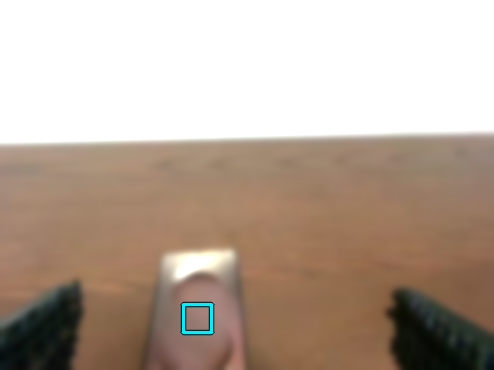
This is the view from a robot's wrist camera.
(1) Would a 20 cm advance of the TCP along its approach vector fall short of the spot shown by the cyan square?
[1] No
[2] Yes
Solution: [1] No
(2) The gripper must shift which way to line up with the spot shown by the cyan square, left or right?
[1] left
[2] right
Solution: [1] left
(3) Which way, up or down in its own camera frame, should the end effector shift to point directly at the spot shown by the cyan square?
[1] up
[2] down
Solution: [2] down
